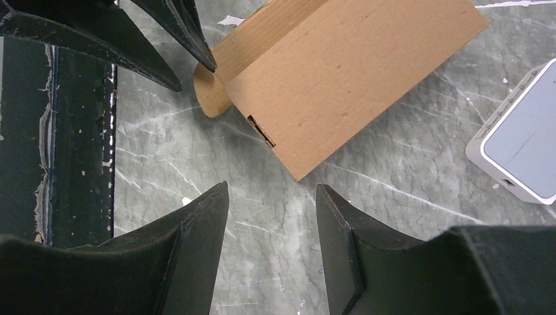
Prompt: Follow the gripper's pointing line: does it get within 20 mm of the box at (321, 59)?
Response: no

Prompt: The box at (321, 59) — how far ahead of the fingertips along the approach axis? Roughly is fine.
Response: 11 cm more.

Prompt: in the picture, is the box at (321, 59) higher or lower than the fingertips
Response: In the picture, the box at (321, 59) appears higher than the fingertips.

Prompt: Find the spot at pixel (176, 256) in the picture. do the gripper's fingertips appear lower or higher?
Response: The gripper's fingertips are higher in the picture.

